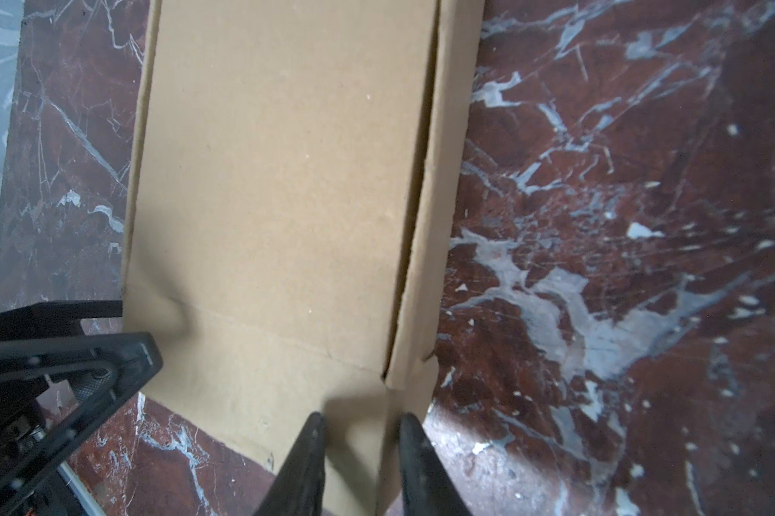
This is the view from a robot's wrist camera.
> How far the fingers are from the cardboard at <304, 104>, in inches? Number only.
4.1
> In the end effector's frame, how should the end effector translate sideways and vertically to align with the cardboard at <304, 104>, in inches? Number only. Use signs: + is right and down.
(-0.7, -3.4)
